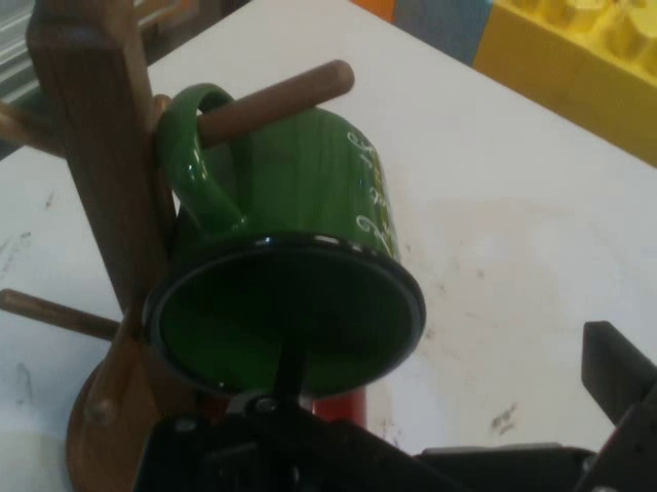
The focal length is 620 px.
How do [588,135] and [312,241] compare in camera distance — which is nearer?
[312,241]

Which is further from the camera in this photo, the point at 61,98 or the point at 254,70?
the point at 254,70

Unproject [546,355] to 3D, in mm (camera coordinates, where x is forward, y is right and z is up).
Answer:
(469, 163, -83)

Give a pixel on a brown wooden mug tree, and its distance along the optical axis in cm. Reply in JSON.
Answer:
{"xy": [91, 174], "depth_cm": 18.4}

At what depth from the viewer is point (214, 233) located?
0.18 metres

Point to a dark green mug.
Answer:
(297, 257)

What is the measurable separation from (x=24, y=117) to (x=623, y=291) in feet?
1.55

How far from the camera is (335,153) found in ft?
0.68

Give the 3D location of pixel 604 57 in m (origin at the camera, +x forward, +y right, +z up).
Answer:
(0.865, 0.379, 0.259)

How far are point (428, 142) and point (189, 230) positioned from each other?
1.392 ft

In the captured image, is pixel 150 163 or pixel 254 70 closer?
pixel 150 163

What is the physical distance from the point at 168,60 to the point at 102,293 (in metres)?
0.27

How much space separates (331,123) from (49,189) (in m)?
0.37

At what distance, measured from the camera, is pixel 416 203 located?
1.777 ft

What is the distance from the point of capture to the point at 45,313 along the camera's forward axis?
0.26 m

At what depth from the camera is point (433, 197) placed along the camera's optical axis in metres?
0.55

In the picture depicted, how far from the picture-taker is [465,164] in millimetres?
576

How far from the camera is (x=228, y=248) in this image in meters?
0.17

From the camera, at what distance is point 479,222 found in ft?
1.76
